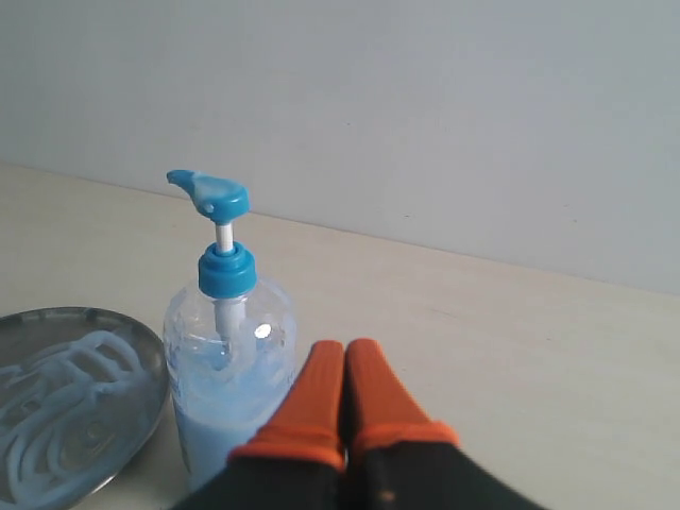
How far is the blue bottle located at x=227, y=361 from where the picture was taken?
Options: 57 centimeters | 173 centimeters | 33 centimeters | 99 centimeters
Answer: 33 centimeters
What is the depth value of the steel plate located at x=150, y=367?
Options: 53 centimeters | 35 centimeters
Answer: 53 centimeters
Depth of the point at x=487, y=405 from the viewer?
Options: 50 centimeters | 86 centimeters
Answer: 50 centimeters
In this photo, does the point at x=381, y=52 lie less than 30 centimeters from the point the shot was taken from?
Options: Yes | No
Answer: No
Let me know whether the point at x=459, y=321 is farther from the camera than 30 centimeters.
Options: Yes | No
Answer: Yes
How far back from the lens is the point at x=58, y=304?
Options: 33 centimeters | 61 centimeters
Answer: 61 centimeters
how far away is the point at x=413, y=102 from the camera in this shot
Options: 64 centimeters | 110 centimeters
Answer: 64 centimeters
